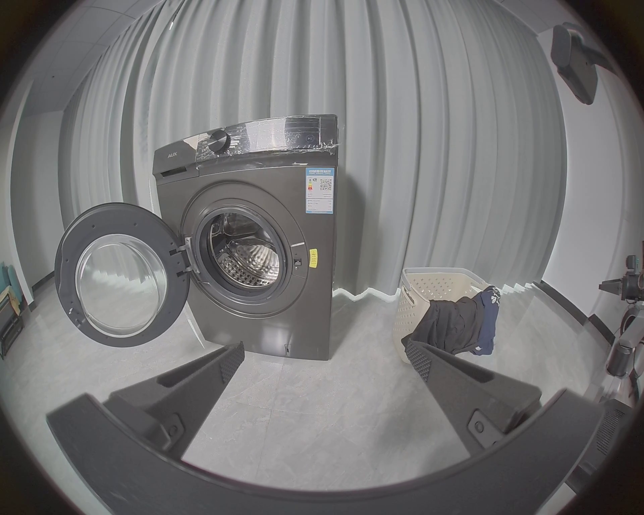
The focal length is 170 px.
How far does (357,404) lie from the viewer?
19.45 inches

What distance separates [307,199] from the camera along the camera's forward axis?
41.0 cm

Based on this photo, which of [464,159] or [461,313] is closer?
[461,313]

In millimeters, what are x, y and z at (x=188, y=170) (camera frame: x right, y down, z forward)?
(-379, -246, 392)

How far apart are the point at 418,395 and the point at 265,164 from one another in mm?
907

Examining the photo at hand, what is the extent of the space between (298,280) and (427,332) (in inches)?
17.22

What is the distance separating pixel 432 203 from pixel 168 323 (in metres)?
1.346

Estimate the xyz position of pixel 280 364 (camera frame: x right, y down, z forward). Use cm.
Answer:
(-17.2, 45.2, 65.0)

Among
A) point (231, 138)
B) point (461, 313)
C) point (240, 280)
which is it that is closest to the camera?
point (231, 138)

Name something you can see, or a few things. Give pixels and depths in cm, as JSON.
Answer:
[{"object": "drum", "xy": [249, 256], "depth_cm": 80.8}]

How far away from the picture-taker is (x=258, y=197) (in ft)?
1.392

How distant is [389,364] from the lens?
2.105ft

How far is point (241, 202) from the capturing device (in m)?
0.436

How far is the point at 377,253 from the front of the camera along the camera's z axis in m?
1.075

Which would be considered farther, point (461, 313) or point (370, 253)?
point (370, 253)

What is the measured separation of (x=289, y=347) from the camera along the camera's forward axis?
0.630 metres

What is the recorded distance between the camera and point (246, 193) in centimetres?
42.3

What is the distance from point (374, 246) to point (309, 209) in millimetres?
723
